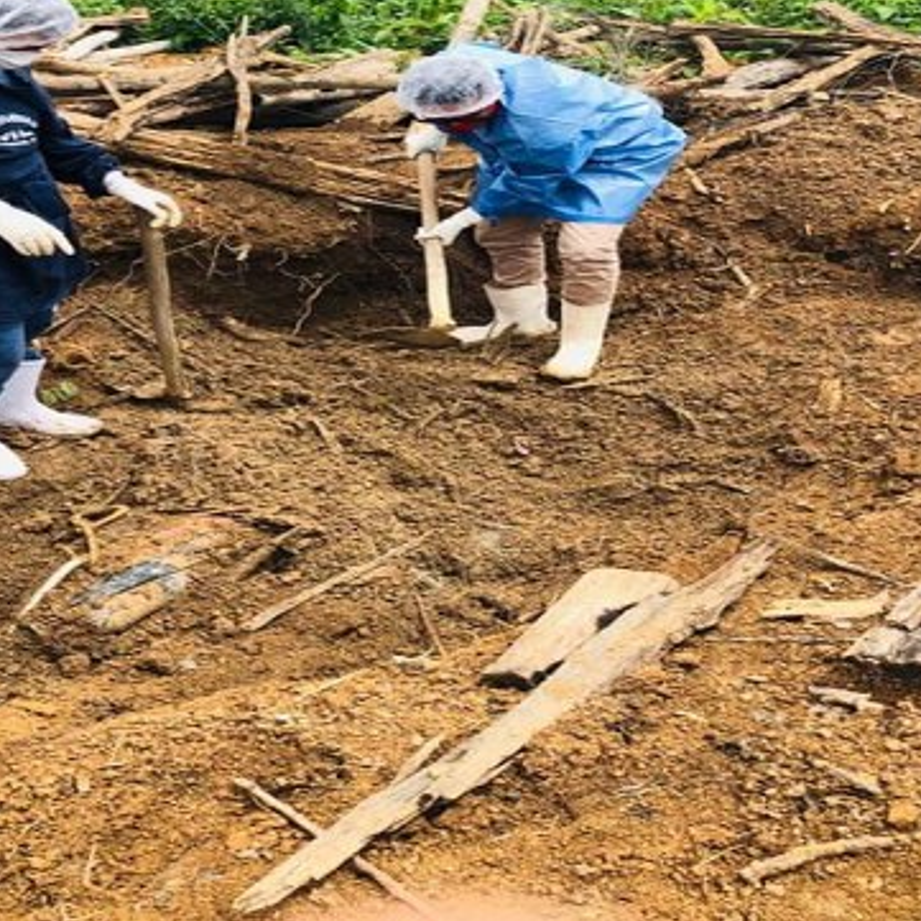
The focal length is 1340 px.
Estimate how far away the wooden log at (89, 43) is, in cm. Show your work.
Endpoints: (61, 58), (119, 30)
Actual span ≈ 38.9 cm
Span in pixels = √((119 − 61)² + (58 − 30)²) = 64 px
Depth = focal length × actual span / span in pixels = 1340 × 38.9 / 64 = 814.5 cm
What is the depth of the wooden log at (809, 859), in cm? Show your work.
Endpoints: (739, 878), (897, 835)
Actual span ≈ 29.6 cm
Span in pixels = √((897 − 739)² + (878 − 835)²) = 164 px
Depth = focal length × actual span / span in pixels = 1340 × 29.6 / 164 = 241.9 cm
